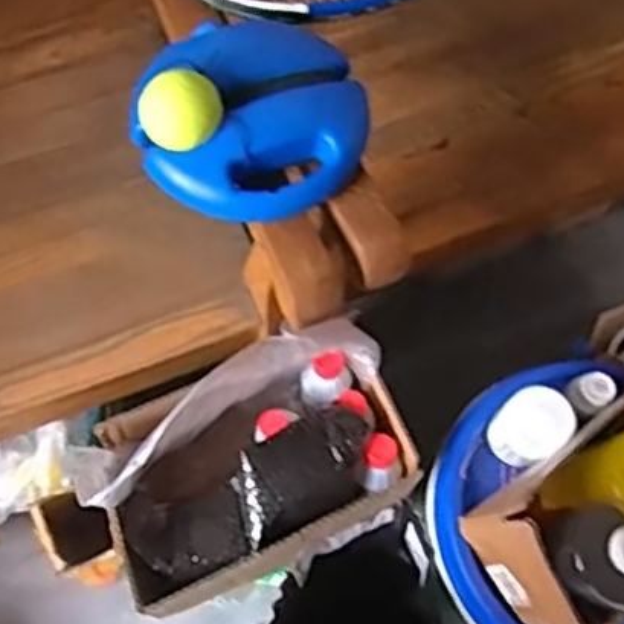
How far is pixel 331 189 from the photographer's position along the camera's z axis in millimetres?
737

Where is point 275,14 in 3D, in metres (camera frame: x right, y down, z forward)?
(-0.034, -0.274, 0.812)

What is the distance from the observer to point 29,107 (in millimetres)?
1040

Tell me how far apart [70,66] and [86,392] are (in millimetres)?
398

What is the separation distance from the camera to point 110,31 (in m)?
1.017

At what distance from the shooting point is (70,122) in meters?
1.044

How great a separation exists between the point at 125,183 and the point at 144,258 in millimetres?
93

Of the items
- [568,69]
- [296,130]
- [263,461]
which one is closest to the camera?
[296,130]

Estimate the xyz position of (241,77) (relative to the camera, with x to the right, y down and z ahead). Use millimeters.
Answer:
(-58, -194, 726)

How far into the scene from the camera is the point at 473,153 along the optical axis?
3.344 ft

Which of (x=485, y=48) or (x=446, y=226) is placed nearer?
(x=446, y=226)

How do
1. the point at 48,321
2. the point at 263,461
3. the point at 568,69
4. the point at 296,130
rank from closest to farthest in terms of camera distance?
the point at 296,130 → the point at 263,461 → the point at 48,321 → the point at 568,69

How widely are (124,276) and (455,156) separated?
15.59 inches

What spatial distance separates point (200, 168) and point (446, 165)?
1.249 ft

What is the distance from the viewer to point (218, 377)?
804mm

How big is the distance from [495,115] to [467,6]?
16.3 cm

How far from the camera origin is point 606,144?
1.025m

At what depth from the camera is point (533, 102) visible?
1062 mm

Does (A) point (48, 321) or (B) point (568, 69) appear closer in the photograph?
(A) point (48, 321)

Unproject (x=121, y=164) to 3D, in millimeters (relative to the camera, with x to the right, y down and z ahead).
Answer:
(-218, -169, 1003)

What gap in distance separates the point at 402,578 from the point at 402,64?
0.614 meters

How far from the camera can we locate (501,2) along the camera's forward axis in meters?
1.118

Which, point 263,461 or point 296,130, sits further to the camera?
point 263,461
